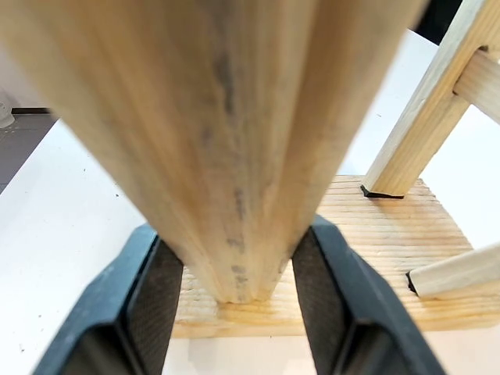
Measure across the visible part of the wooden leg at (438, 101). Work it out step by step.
Real size ≈ 3.1 cm
Edge pixels: (416, 89), (462, 115)
Size in the image = √((462 - 416)² + (115 - 89)²) = 53 px
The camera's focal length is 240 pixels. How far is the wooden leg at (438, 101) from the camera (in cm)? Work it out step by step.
Depth = focal length · real size / size in the image = 240 · 3.1 / 53 = 14.0 cm
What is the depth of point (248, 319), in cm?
12.2
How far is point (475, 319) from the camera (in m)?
0.13
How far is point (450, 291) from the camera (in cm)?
12.4
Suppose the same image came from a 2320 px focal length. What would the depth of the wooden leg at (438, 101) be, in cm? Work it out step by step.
Depth = focal length · real size / size in the image = 2320 · 3.1 / 53 = 135.7 cm
